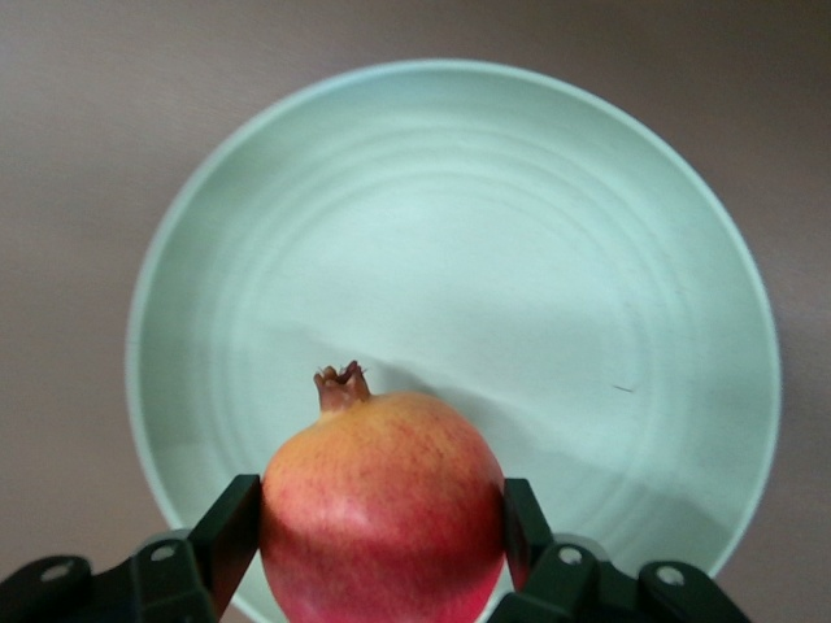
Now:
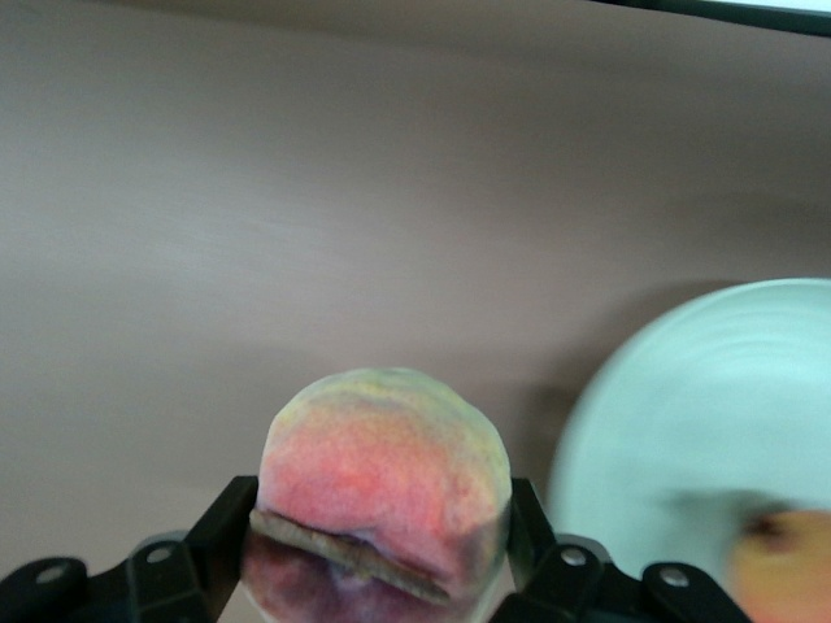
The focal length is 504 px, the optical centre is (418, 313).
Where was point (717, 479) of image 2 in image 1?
[374, 353]
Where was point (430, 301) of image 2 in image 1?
[59, 64]
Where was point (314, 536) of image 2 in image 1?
moved
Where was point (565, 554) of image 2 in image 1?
on the gripper
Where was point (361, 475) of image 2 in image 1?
moved
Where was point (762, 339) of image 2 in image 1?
[459, 171]
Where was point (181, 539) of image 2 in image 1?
on the gripper
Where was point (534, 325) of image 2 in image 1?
[179, 113]
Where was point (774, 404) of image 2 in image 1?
[464, 266]
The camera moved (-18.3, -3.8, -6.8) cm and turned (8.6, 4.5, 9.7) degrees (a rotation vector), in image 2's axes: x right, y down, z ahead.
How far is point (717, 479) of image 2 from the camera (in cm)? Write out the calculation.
Same point in image 1: (374, 353)
Lens distortion: small
With the camera's turn undone = (374, 353) rotated by (-8.6, -4.5, -9.7) degrees = (346, 442)
Parallax in x = 346 - 717 = -371 px
Pixels from centre = 346 - 418 = -72 px
Depth = (focal length × move right - pixels from centre × move ahead) / parallax = (504 × (-18.3) - (-72) × (-6.8)) / (-371) = (-9223.2 - 489.6) / (-371) = -9712.8 / (-371) = 26.2 cm
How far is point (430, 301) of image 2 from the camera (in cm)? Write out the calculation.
Same point in image 1: (59, 64)
Lens distortion: small
With the camera's turn undone = (59, 64) rotated by (-8.6, -4.5, -9.7) degrees = (-15, 206)
Parallax in x = -15 - 430 = -445 px
Pixels from centre = -15 - 418 = -433 px
Depth = (focal length × move right - pixels from centre × move ahead) / parallax = (504 × (-18.3) - (-433) × (-6.8)) / (-445) = (-9223.2 - 2944.4) / (-445) = -12167.6 / (-445) = 27.3 cm
